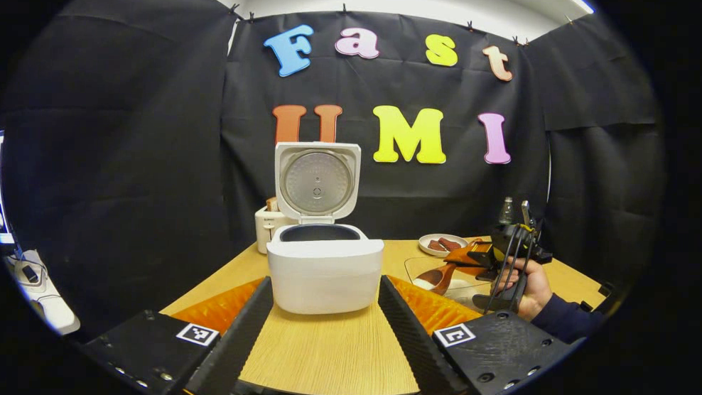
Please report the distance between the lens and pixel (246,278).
20.1 inches
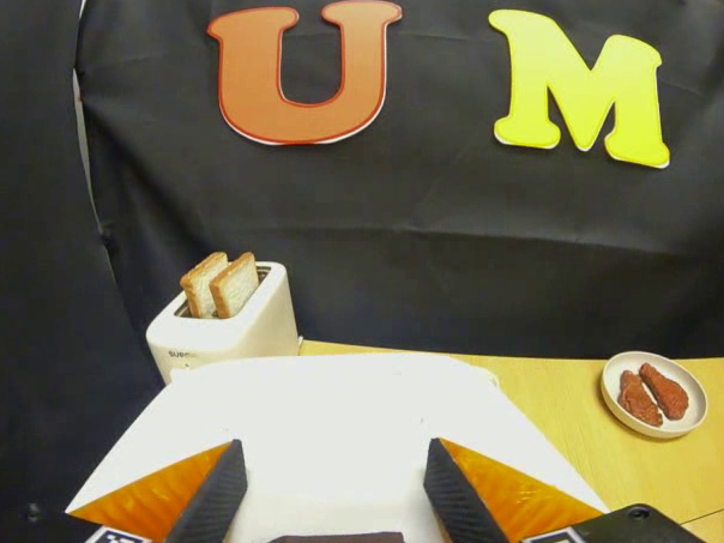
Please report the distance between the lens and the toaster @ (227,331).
13.7 inches
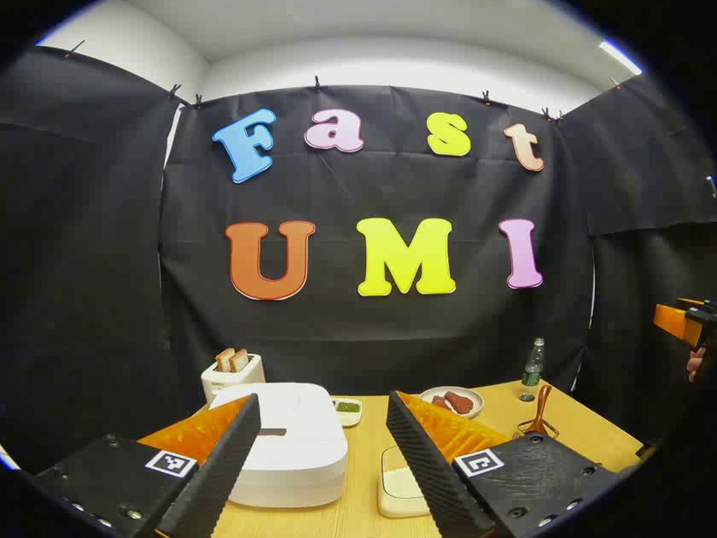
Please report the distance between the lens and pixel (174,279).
31.7 inches
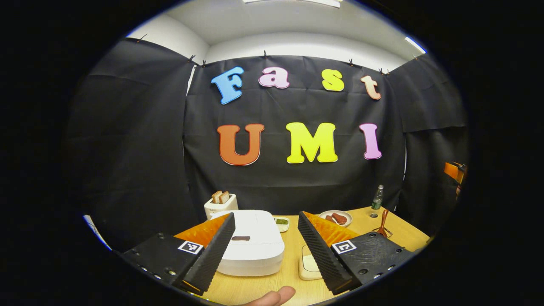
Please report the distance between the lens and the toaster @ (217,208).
20.4 inches
